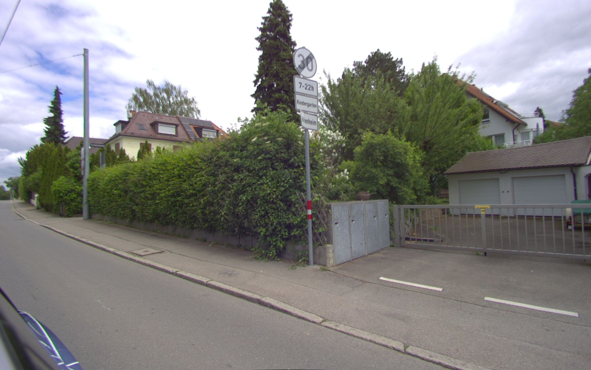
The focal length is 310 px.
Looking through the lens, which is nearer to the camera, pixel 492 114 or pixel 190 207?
pixel 190 207

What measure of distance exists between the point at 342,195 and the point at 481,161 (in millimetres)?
14152

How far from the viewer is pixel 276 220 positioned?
20.9ft

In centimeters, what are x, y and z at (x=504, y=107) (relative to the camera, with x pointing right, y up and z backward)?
(2123, 738, -3048)

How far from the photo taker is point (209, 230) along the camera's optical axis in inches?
330

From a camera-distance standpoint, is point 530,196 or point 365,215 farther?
point 530,196

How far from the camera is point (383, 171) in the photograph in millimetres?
9328

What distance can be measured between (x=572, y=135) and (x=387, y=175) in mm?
18034

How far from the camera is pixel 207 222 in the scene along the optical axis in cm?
839

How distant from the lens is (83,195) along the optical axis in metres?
16.4

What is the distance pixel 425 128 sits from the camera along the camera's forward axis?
13988 mm

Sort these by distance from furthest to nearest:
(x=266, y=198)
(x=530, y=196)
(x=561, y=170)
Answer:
1. (x=530, y=196)
2. (x=561, y=170)
3. (x=266, y=198)

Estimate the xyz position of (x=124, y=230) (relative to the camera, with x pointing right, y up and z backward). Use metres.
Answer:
(-6.46, -1.75, -11.95)

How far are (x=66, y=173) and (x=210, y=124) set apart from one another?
25861 mm

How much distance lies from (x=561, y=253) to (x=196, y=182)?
8.97 metres

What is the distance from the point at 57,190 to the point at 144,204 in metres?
12.6

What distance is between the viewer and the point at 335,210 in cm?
601

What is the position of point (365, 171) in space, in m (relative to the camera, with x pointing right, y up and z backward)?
(2.29, 0.38, -9.45)

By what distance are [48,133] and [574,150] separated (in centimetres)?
5661

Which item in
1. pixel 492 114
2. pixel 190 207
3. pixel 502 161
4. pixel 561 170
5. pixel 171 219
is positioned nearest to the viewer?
pixel 190 207

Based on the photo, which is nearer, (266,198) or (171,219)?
(266,198)

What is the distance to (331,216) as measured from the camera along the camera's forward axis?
19.7 ft

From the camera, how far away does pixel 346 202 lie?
6.40 meters
